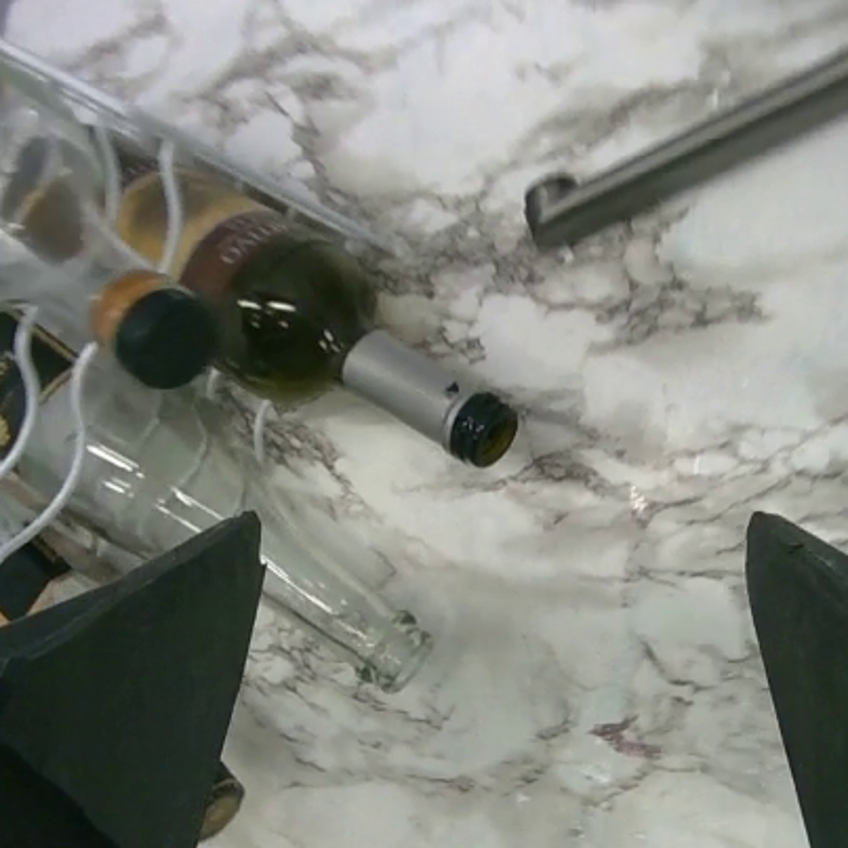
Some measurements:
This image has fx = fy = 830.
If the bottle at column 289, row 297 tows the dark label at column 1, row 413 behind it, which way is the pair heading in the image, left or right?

right

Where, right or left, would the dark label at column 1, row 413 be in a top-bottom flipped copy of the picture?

left

